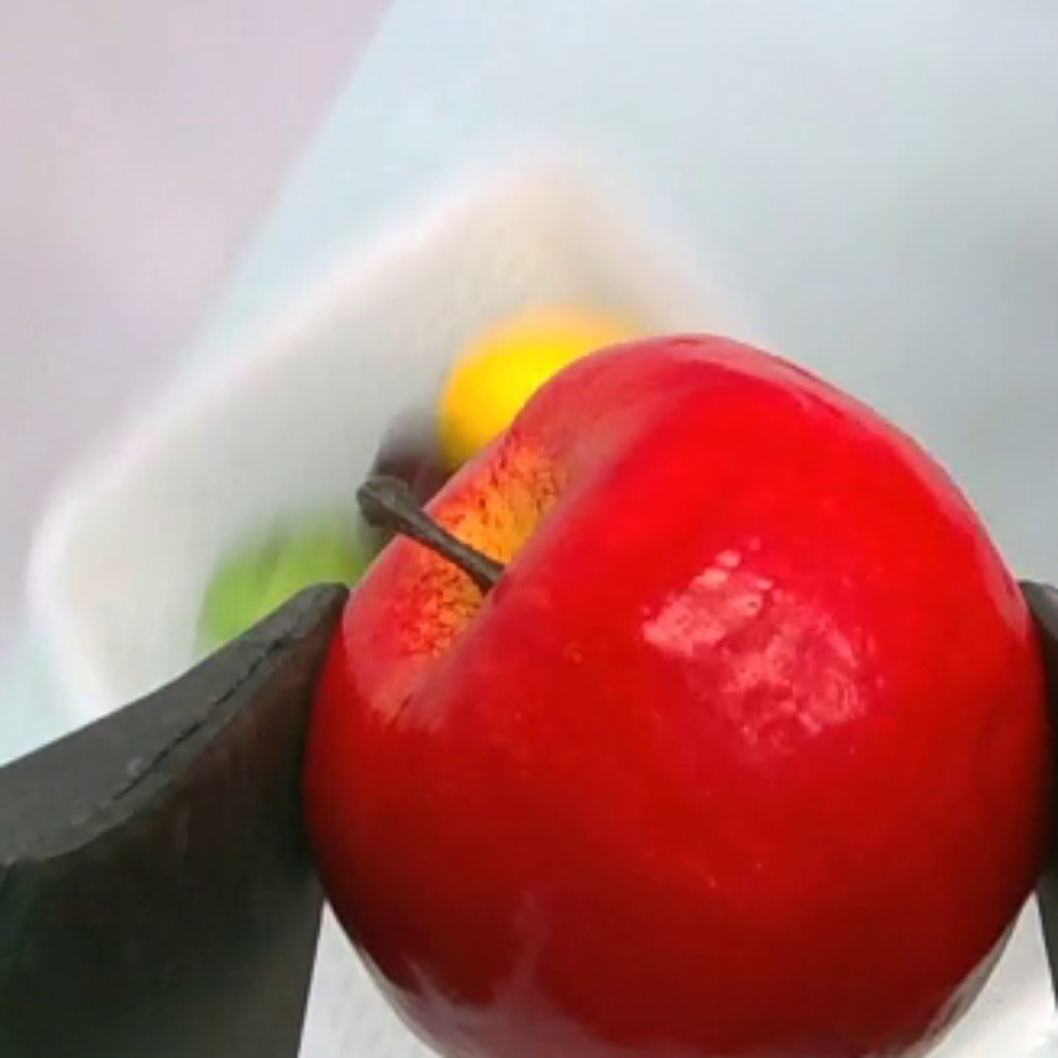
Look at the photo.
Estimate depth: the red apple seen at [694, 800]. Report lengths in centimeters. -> 10.0 cm
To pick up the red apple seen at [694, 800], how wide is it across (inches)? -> 2.8 in
